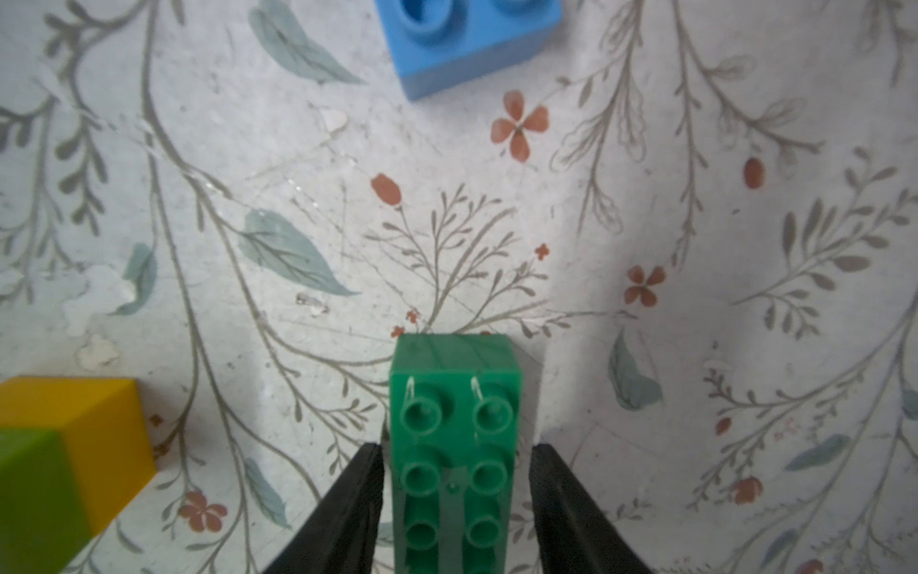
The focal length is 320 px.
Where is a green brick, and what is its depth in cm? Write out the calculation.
Location: (454, 375)
Endpoints: (391, 454), (514, 454)
Size in the image = 514 - 391 = 123 px
Real size ≈ 3.1 cm
Distance from the camera = focal length · real size / size in the image = 320 · 3.1 / 123 = 8.1 cm
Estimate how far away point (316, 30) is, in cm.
7.3
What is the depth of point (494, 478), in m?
0.081
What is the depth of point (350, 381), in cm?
9.5
